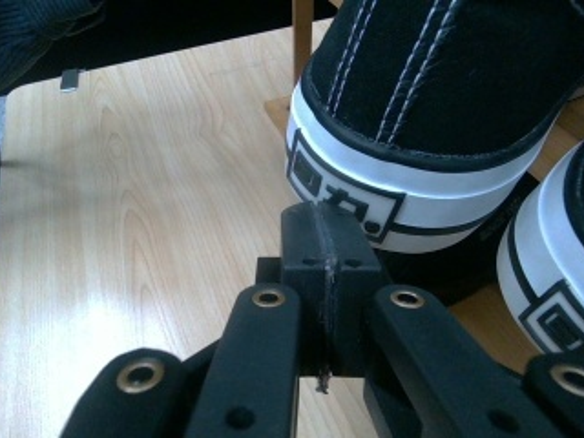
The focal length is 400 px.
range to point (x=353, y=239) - 96 millimeters
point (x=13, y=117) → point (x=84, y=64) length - 153 millimeters
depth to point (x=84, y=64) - 577 millimeters
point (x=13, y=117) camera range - 471 millimeters
